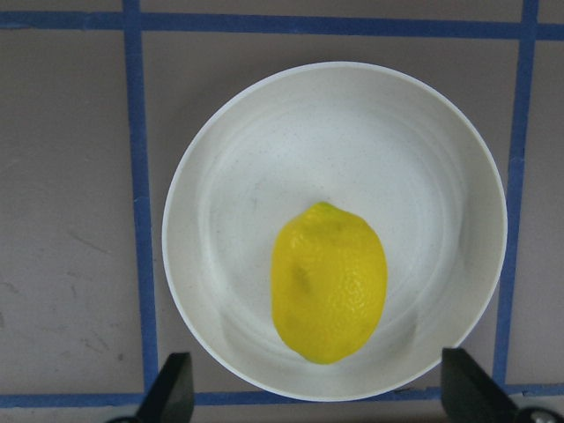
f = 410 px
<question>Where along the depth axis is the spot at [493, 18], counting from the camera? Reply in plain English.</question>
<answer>The camera is separated from the spot at [493, 18] by 9.5 in.</answer>
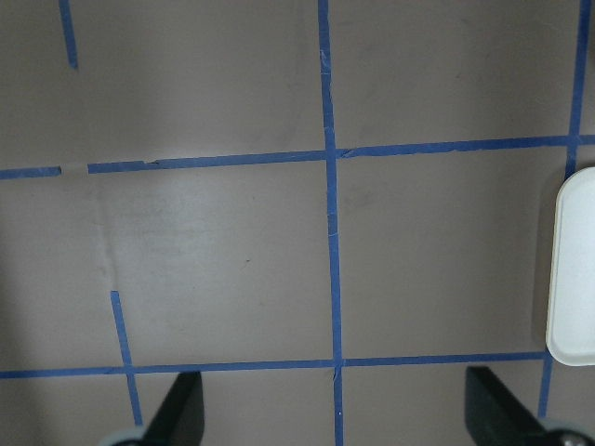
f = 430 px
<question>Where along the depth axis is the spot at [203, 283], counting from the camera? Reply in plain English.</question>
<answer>The camera is separated from the spot at [203, 283] by 18.8 in.</answer>
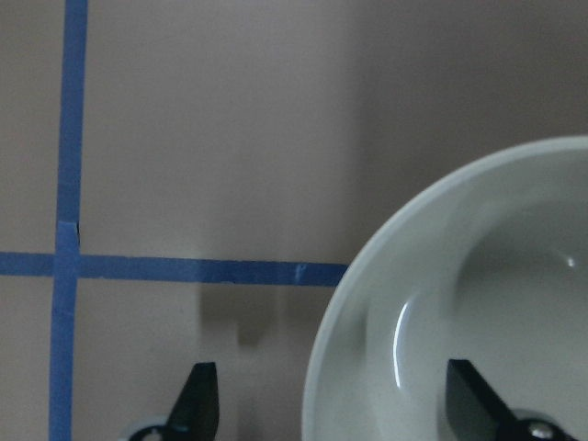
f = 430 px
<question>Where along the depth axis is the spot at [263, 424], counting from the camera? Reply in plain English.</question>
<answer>The camera is separated from the spot at [263, 424] by 7.5 in.</answer>
